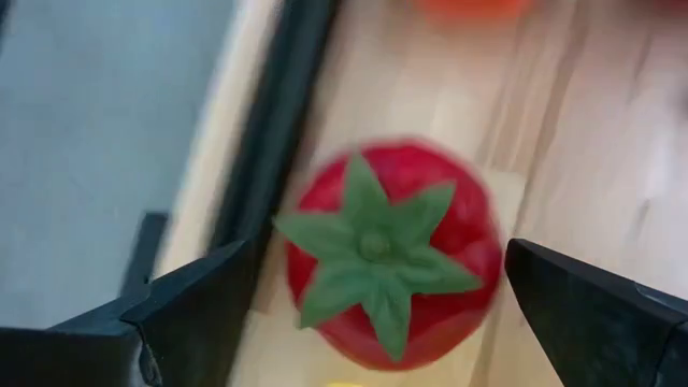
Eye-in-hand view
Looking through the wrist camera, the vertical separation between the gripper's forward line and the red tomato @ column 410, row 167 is 3.2 cm up.
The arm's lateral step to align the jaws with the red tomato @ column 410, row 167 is 0.6 cm right.
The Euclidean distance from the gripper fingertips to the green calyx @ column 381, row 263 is 2.5 cm.
